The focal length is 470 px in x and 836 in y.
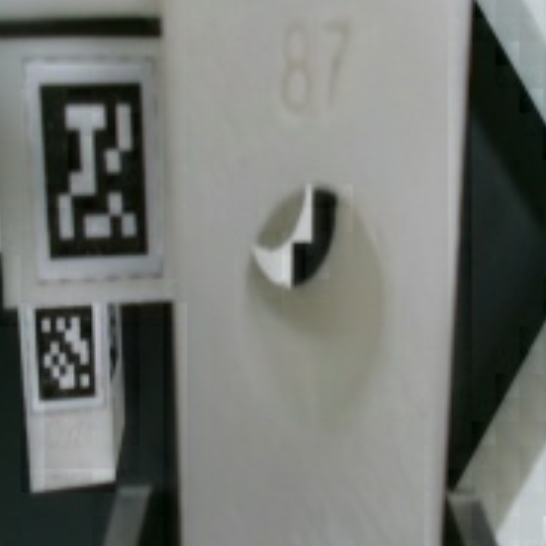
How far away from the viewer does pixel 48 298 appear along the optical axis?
0.10 metres

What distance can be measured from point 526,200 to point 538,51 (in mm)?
43

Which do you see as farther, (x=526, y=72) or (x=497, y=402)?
(x=497, y=402)

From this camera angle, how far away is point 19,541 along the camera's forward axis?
21.1 cm

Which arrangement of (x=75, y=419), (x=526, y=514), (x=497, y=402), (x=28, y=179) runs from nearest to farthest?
(x=28, y=179) < (x=75, y=419) < (x=526, y=514) < (x=497, y=402)

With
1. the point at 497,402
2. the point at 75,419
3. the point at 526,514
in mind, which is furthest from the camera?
the point at 497,402

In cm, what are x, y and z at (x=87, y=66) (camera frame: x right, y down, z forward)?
(-3.7, -2.3, 9.3)

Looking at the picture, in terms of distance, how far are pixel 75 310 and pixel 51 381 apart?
0.02 m

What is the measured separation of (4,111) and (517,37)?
0.17 meters

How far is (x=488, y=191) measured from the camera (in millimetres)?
205

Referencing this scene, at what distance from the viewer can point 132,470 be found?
8.26 inches

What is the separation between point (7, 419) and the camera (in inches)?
7.98

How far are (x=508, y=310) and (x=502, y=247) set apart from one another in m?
0.02

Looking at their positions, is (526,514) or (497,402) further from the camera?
(497,402)

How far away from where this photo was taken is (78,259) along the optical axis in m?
0.10

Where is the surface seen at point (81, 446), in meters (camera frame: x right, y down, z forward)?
(-0.071, 0.036, 0.174)

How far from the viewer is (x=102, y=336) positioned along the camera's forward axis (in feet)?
0.56

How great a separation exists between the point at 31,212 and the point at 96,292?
1.6cm

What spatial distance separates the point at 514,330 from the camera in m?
0.21

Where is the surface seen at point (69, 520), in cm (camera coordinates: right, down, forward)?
(-9.2, 6.3, 21.1)

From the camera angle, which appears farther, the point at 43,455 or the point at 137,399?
the point at 137,399

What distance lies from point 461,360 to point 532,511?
0.04 metres

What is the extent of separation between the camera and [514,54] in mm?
189
